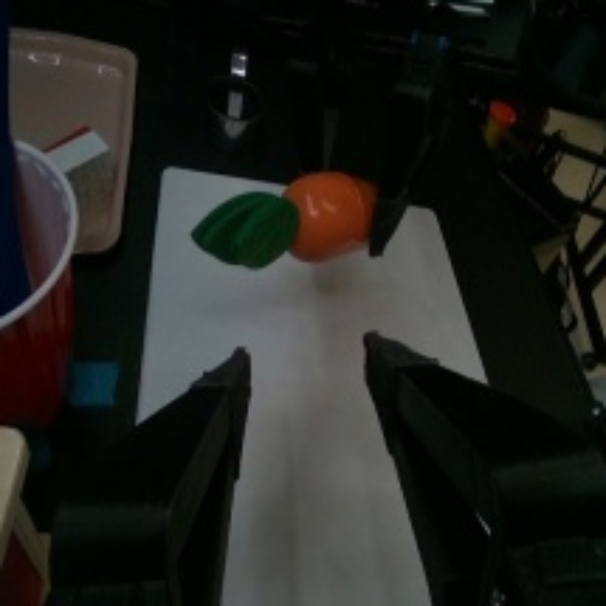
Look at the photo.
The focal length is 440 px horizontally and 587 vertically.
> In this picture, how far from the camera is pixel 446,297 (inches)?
Roughly 16.0 inches from the viewpoint.
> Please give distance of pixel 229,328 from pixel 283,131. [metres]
Looks like 0.200 metres.
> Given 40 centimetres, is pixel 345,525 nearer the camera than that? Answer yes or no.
yes
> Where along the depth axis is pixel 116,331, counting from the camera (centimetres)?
Its depth is about 30.6 centimetres.
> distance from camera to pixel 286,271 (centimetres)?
I'd estimate 36.9 centimetres.
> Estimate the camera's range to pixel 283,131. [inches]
Close to 18.1 inches.
